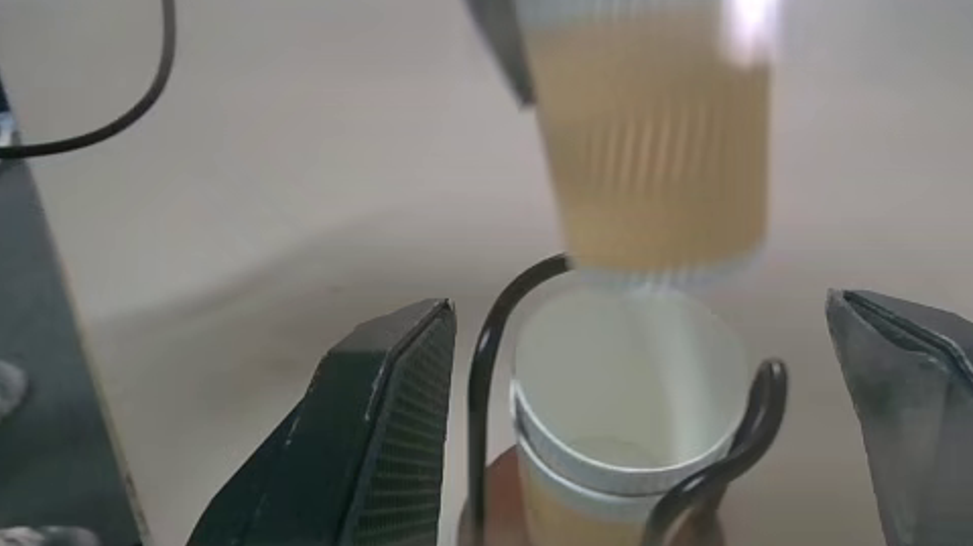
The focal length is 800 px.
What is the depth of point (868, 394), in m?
0.092
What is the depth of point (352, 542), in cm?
6.2
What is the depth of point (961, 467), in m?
0.071
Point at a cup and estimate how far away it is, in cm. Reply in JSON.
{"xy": [646, 5], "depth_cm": 17.1}
